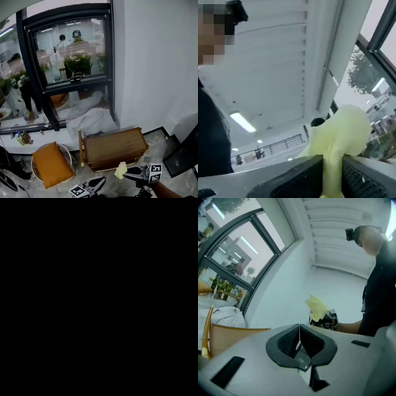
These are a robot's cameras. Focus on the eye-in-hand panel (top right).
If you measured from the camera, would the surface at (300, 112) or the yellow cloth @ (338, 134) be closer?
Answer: The yellow cloth @ (338, 134)
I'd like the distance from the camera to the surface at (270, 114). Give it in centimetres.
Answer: 365.8 cm
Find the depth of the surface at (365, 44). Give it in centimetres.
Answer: 117.8 cm
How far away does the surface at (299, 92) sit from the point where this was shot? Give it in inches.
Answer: 129.9 in
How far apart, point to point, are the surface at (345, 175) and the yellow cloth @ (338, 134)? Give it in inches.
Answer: 1.4 in
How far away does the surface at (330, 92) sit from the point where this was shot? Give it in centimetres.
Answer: 245.5 cm
